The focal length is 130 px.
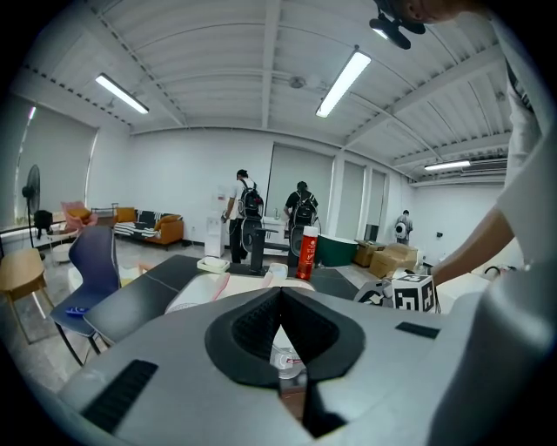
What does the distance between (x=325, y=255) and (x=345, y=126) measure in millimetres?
2711

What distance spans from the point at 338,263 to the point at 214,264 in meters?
2.696

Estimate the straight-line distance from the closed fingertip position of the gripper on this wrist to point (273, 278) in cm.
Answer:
40.0

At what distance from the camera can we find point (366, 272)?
235.7 cm

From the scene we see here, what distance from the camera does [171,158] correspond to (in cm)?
237.3

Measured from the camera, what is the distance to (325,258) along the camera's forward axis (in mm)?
2506

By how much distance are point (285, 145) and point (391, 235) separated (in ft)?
13.181

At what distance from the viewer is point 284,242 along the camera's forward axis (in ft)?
8.127

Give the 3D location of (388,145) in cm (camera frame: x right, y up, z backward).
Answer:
(259.3, 185.5, -233.1)

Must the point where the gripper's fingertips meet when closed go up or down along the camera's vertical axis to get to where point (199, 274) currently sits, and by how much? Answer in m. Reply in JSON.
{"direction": "down", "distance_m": 0.146}

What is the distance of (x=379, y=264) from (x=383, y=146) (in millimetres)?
2774

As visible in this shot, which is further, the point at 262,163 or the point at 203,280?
the point at 262,163

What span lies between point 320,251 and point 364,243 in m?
1.078

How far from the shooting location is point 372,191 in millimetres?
3286

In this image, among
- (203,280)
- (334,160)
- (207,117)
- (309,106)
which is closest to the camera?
(203,280)

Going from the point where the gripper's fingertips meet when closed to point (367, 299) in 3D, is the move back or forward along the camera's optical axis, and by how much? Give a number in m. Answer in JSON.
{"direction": "forward", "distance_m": 0.165}

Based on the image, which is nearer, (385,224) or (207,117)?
(207,117)

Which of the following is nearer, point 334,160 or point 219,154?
point 219,154

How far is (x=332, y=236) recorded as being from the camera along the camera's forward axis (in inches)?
123.13

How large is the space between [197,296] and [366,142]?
12.714ft

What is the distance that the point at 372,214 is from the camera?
3.369m

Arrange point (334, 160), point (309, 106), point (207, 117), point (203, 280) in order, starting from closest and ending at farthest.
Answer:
point (203, 280), point (309, 106), point (207, 117), point (334, 160)

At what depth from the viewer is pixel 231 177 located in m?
2.670

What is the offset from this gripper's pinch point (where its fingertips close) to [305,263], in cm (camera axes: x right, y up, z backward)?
(9.4, -11.1, -40.1)

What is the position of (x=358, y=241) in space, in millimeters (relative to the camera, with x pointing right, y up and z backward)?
(1869, -455, -2858)

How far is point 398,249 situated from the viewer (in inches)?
84.56

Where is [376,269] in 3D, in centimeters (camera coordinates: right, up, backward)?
(193.3, -94.0, -220.9)
